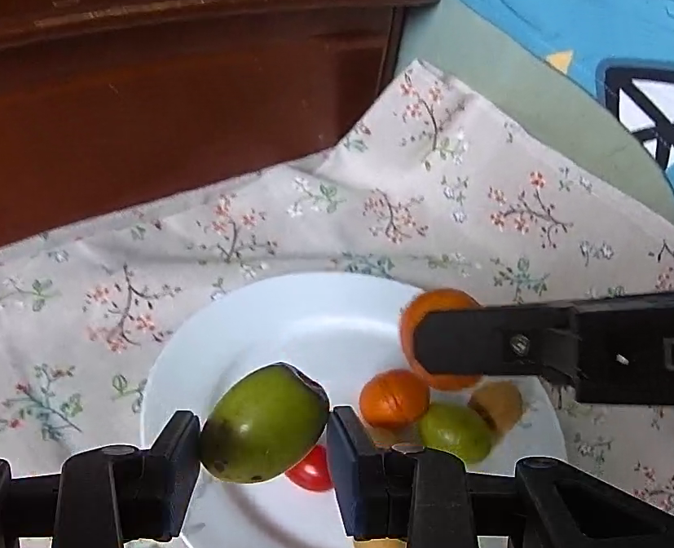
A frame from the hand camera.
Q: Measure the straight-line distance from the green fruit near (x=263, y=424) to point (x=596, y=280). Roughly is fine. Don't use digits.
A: thirty centimetres
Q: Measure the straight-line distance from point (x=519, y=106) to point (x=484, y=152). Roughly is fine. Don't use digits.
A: four centimetres
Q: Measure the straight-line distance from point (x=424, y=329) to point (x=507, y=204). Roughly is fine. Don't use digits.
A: twenty-five centimetres
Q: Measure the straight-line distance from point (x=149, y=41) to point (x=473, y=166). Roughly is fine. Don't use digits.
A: twenty-three centimetres
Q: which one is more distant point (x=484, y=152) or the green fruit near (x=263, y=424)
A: point (x=484, y=152)
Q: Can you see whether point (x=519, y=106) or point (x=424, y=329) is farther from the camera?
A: point (x=519, y=106)
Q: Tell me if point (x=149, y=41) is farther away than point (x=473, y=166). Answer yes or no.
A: no
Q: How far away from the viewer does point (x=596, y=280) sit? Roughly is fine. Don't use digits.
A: thirty-seven centimetres
